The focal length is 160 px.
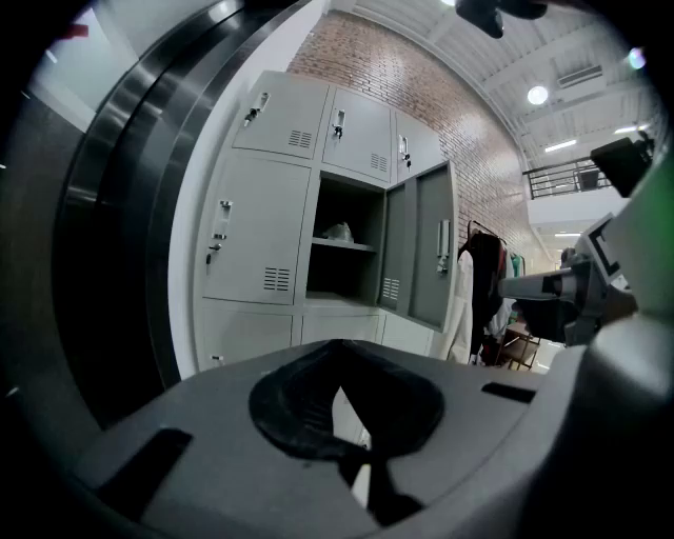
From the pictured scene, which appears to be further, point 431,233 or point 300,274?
point 300,274

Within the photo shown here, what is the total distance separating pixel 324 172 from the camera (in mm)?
460

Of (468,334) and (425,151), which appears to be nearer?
(425,151)

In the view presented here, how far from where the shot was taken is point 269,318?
421 mm

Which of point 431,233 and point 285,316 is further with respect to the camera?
point 285,316

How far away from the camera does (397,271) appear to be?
0.48 m

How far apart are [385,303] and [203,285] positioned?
1.825ft

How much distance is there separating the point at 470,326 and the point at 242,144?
62.83 inches

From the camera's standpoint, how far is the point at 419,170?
597 millimetres

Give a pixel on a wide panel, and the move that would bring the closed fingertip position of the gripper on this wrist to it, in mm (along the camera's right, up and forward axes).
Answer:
(422,248), offset (219, 107, 291)

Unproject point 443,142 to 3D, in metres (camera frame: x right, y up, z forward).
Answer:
(1.275, 1.539, 1.423)

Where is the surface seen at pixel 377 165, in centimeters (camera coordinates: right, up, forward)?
(14.2, 38.2, 52.1)

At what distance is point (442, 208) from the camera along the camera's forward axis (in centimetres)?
34.4

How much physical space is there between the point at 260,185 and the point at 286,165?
0.10 metres

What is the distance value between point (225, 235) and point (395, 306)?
1.758 ft

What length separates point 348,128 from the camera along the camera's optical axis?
475 mm

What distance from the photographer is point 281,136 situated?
0.40 meters

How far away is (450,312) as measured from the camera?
0.32m
